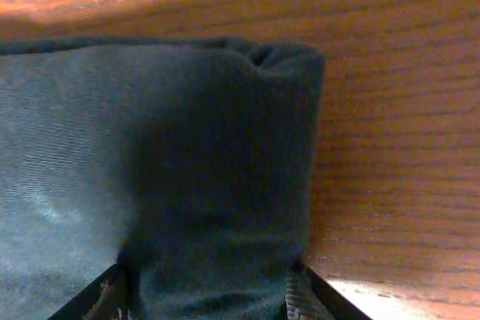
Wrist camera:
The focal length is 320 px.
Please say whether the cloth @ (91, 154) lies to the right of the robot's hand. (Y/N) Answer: N.
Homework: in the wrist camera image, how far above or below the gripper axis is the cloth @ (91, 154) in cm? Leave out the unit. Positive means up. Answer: +3.9
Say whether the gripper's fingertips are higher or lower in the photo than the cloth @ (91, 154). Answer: Lower.
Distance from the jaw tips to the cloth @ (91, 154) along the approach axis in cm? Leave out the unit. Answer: 1.2
